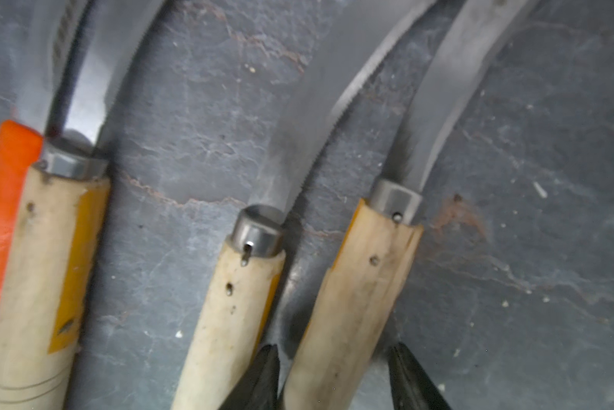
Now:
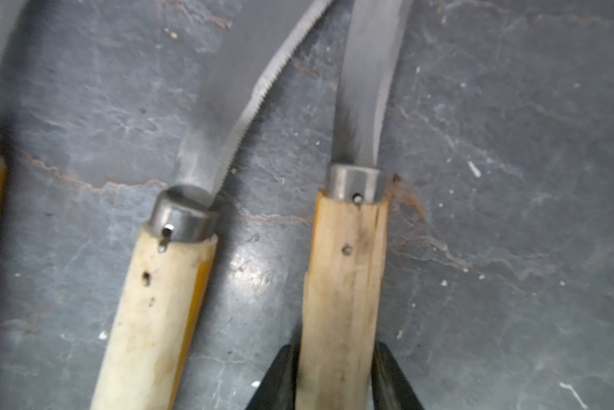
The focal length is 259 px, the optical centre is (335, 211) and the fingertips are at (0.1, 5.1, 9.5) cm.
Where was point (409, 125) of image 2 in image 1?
[472, 147]
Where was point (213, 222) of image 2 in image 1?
[283, 238]
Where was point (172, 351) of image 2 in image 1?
[246, 354]
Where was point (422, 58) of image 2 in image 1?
[488, 81]
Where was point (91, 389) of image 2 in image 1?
[170, 381]
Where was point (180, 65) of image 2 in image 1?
[256, 96]
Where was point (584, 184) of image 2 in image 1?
out of view
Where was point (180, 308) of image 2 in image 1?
[254, 316]
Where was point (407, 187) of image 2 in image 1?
[469, 206]
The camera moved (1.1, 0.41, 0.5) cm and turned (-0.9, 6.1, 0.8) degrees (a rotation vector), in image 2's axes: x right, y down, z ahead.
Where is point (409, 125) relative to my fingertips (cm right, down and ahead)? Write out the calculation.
Same point in image 1: (472, 147)
Lens distortion: small
Corrected for the turn = (472, 147) rotated by (0.9, -6.1, -0.8) degrees = (438, 144)
Disparity in x = 438 − 409 = 29 px
Pixels from centre = 438 − 335 = 103 px
Depth = (focal length × move right − pixels from centre × move ahead) / disparity = (259 × 1.1 − 103 × 0.5) / 29 = (284.9 − 51.5) / 29 = 233.4 / 29 = 8.0 cm
Right of the camera ≈ 2.3 cm
Down from the camera ≈ -2.5 cm
From the fingertips = (right, down, depth) − fingertips = (2.3, -2.5, 8.0) − (0.1, 5.1, 9.5) = (2.2, -7.6, -1.5) cm
Is that point where the fingertips would close? no
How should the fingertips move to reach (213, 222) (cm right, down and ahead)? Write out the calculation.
Same point in image 1: (283, 238)
Lens distortion: small
Corrected for the turn = (283, 238) rotated by (0.9, -6.1, -0.8) degrees = (254, 236)
Disparity in x = 254 − 213 = 41 px
Pixels from centre = 254 − 335 = -81 px
Depth = (focal length × move right − pixels from centre × move ahead) / disparity = (259 × 1.1 − (-81) × 0.5) / 41 = (284.9 − (-40.5)) / 41 = 325.4 / 41 = 7.9 cm
Right of the camera = (x − centre x) × depth / focal length = (213 − 335) × 7.9 / 259 = -3.7 cm
Down from the camera = (y − centre y) × depth / focal length = (222 − 211) × 7.9 / 259 = 0.3 cm
From the fingertips = (right, down, depth) − fingertips = (-3.7, 0.3, 7.9) − (0.1, 5.1, 9.5) = (-3.8, -4.8, -1.6) cm
Is that point where the fingertips would close? no
